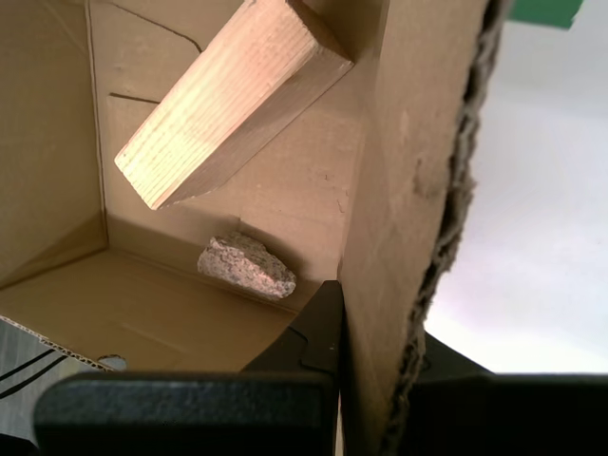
Q: Can you estimate how long the rock at [237, 260] is?
A: ~6.4 cm
Q: Which is the more distant of the rock at [237, 260] and the wooden block at [273, 59]?
A: the rock
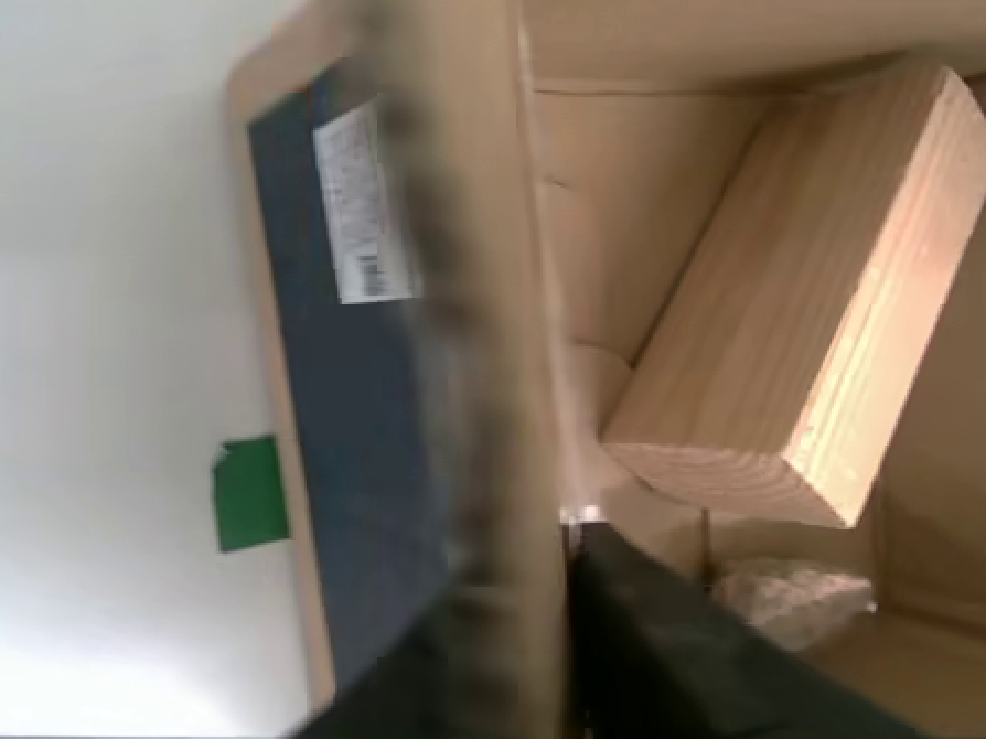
Q: Can you estimate how long the wooden block at [768, 389] is?
A: ~12.9 cm
